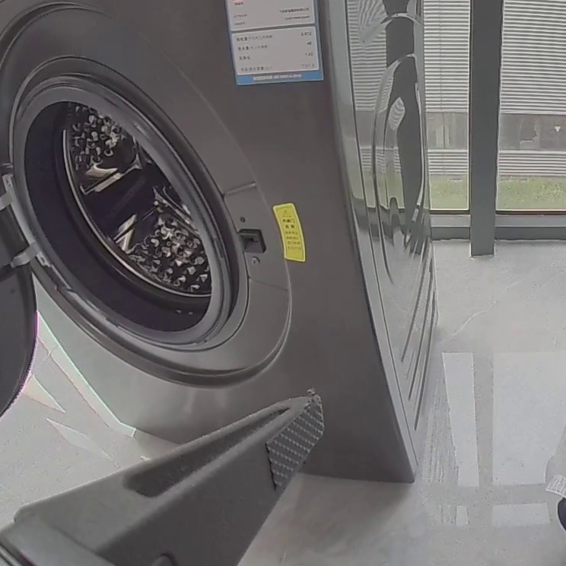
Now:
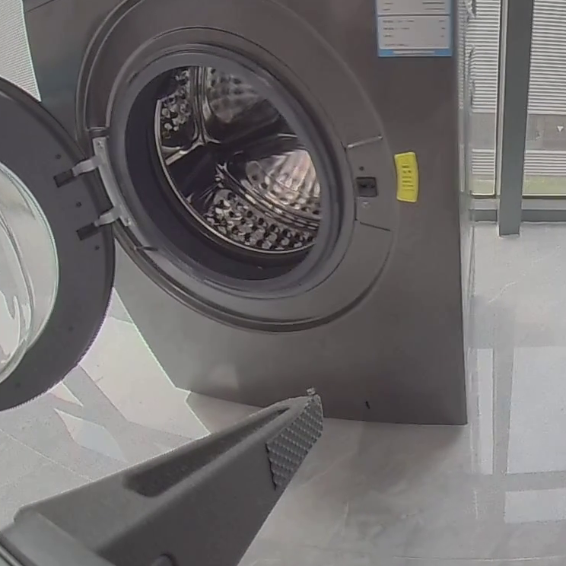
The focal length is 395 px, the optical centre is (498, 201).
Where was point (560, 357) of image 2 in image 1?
[526, 401]
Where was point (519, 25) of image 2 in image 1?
[487, 27]
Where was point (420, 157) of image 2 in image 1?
[301, 209]
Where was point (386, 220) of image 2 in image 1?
[279, 279]
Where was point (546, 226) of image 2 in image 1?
[524, 244]
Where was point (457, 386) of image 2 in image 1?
[395, 447]
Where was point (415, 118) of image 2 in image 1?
[289, 161]
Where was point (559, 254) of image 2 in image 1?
[535, 278]
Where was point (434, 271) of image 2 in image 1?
[344, 336]
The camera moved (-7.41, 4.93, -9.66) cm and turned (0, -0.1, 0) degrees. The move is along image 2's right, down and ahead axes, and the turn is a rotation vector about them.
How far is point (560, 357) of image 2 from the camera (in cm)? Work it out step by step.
Match in image 1: (526, 401)
Lens distortion: too large to triangulate
Depth ~ 78.2 cm
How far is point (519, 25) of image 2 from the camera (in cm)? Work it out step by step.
Match in image 1: (487, 27)
Lens distortion: too large to triangulate
Depth ~ 91.3 cm
